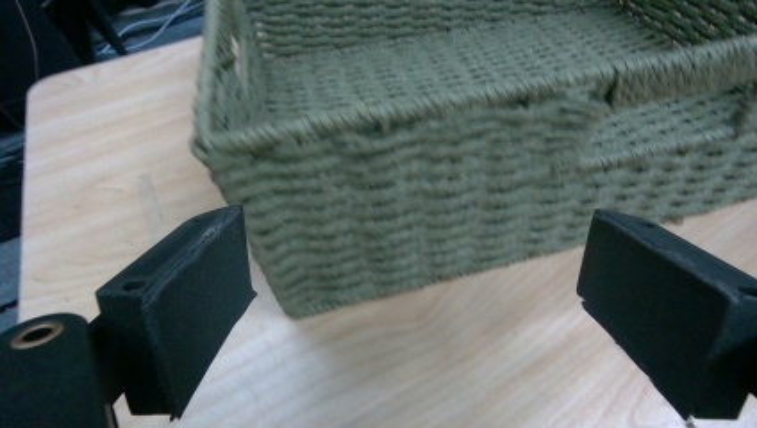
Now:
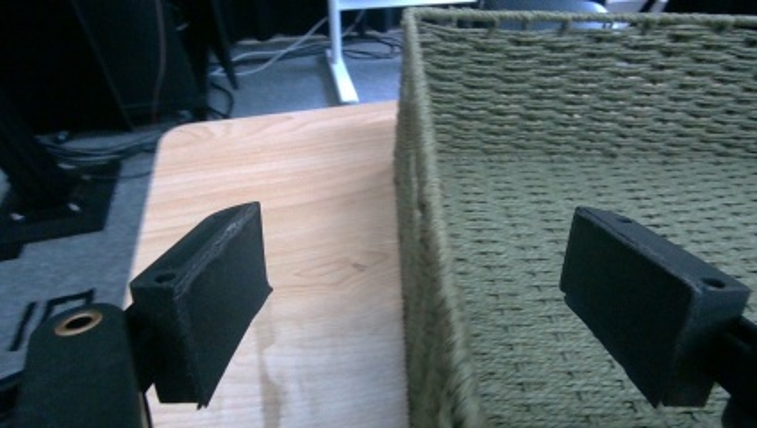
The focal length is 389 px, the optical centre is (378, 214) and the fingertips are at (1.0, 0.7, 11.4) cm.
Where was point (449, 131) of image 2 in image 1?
[298, 30]
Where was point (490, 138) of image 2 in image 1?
[335, 31]
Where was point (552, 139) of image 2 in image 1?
[390, 23]
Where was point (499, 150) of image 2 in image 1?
[348, 42]
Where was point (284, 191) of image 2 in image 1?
[160, 113]
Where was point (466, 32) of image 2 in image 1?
out of view
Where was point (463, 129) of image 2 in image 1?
[308, 25]
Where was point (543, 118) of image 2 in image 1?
[375, 3]
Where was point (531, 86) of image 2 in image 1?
out of view
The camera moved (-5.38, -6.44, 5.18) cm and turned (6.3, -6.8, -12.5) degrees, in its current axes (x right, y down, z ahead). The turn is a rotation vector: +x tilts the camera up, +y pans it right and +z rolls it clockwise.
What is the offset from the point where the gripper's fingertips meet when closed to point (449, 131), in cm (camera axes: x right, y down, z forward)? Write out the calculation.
Match in image 1: (298, 30)
Lens distortion: small
With the camera's turn undone = (298, 30) rotated by (-6.3, 6.8, 12.5) degrees = (382, 74)
Parallax in x = 382 - 449 = -67 px
Pixels from centre = 382 - 378 = 4 px
Depth = (focal length * move right - pixels from centre * move ahead) / parallax = (389 * (-5.38) - 4 * 5.18) / (-67) = (-2092.82 - 20.72) / (-67) = -2113.54 / (-67) = 31.5 cm
Right of the camera = (x - centre x) * depth / focal length = (449 - 378) * 31.5 / 389 = 5.7 cm
Down from the camera = (y - centre y) * depth / focal length = (131 - 214) * 31.5 / 389 = -6.7 cm
Offset = (right, down, depth) - fingertips = (5.7, -6.7, 31.5) - (1.0, 0.7, 11.4) = (4.7, -7.4, 20.1) cm
If I closed now, would that point be between the fingertips? no
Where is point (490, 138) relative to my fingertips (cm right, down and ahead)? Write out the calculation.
Match in image 1: (335, 31)
Lens distortion: small
With the camera's turn undone = (335, 31) rotated by (-6.3, 6.8, 12.5) degrees = (416, 81)
Parallax in x = 416 - 490 = -74 px
Pixels from centre = 416 - 378 = 38 px
Depth = (focal length * move right - pixels from centre * move ahead) / parallax = (389 * (-5.38) - 38 * 5.18) / (-74) = (-2092.82 - 196.84) / (-74) = -2289.66 / (-74) = 30.9 cm
Right of the camera = (x - centre x) * depth / focal length = (490 - 378) * 30.9 / 389 = 8.9 cm
Down from the camera = (y - centre y) * depth / focal length = (138 - 214) * 30.9 / 389 = -6.0 cm
Offset = (right, down, depth) - fingertips = (8.9, -6.0, 30.9) - (1.0, 0.7, 11.4) = (7.9, -6.7, 19.5) cm
If I closed now, would that point be between the fingertips? no
